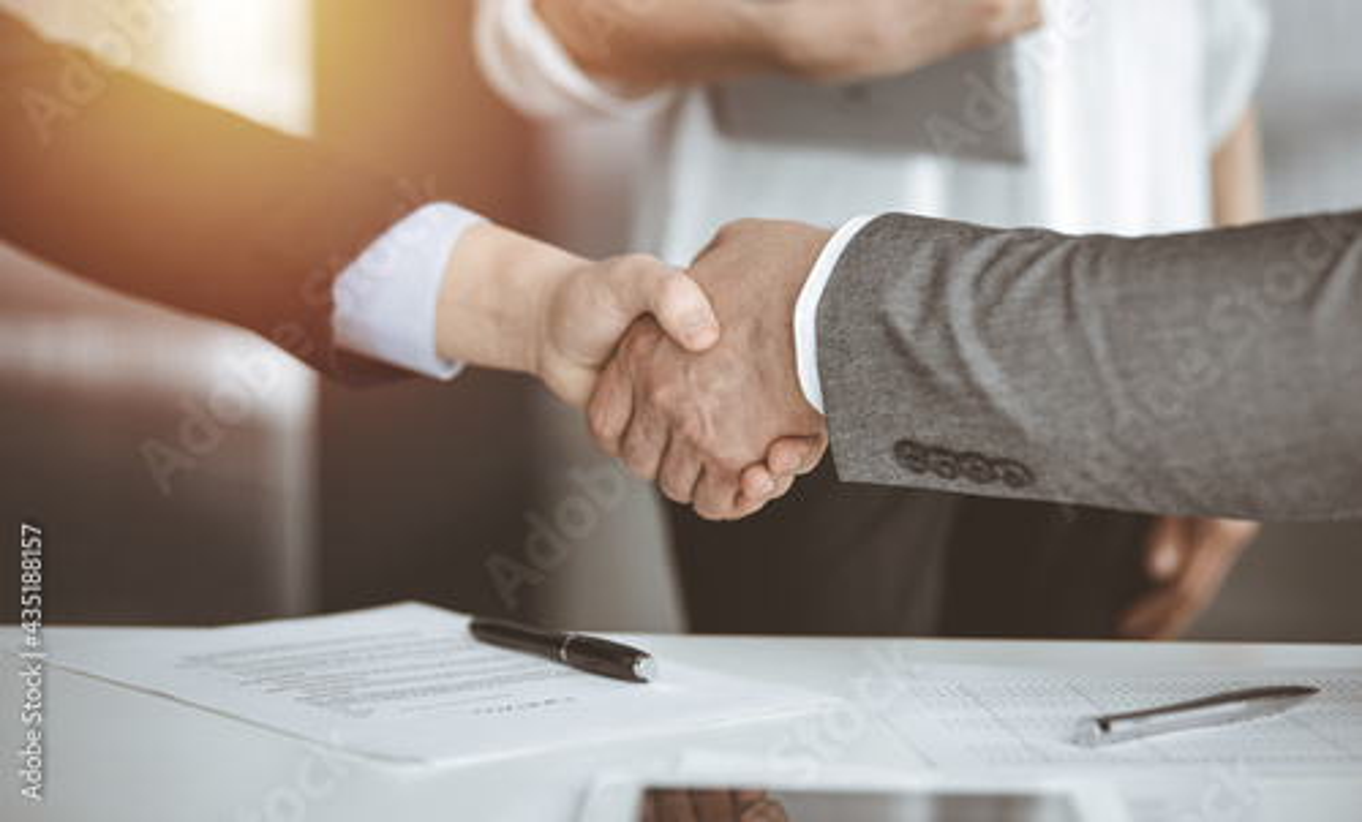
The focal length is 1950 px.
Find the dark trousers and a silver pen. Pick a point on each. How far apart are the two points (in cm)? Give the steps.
Dark trousers: pixel (911, 564), depth: about 131.9 cm
Silver pen: pixel (1189, 714), depth: about 75.0 cm
Difference in the image plane: about 4.2 cm
Depth difference = 131.9 - 75.0 = 56.9 cm
Total distance = sqrt(difference in the image plane^2 + depth difference^2) = sqrt(4.2^2 + 56.9^2) = 57.1 cm
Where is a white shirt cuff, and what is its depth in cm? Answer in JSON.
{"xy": [810, 311], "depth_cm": 92.5}
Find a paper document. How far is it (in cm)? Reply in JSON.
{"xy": [418, 687], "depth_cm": 80.7}
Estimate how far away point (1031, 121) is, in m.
1.348
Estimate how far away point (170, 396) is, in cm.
175.4
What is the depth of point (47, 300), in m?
1.723
